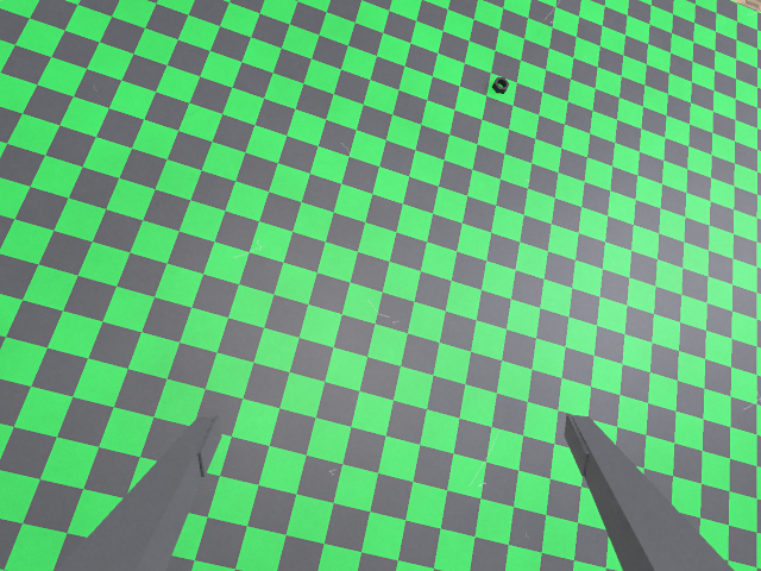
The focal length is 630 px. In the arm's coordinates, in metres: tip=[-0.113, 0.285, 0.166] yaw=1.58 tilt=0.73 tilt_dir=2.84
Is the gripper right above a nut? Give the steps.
Nut: at (503, 83)
Spot straight below the gripper: (296, 458)
Error right in the picture: about 0.130 m
Error up in the picture: about 0.249 m
Picture right, in the arm's axes = (cos(yaw), sin(yaw)) = (cos(1.58), sin(1.58)) = (-0.009, 1.000)
Picture up, in the arm's axes = (-sin(yaw), cos(yaw)) = (-1.000, -0.009)
Move = error right * picture right + error up * picture up = 0.130 * (-0.009, 1.000) + 0.249 * (-1.000, -0.009) = (-0.250, 0.128) m
New position = tip + move = (-0.113, 0.285) + (-0.250, 0.128) = (-0.363, 0.413) m
Length of the move = sqrt((-0.250)^2 + 0.128^2) = 0.281 m
Lined up (within 0.02 m)? 0.281 >= 0.02, so no
